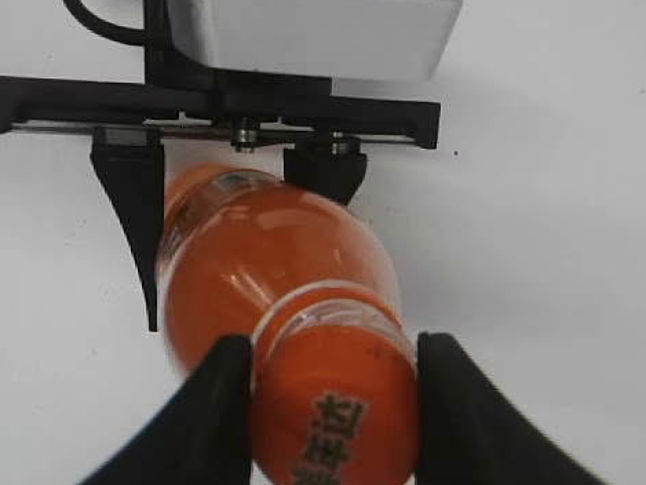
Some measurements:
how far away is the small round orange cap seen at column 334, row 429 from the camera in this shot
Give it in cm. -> about 10.4 cm
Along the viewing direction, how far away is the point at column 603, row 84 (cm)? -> about 37.7 cm
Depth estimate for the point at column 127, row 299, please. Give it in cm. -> about 33.8 cm
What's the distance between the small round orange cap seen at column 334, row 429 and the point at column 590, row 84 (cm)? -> about 33.1 cm
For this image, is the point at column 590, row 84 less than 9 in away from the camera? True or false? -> false
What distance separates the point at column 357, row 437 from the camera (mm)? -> about 103 mm
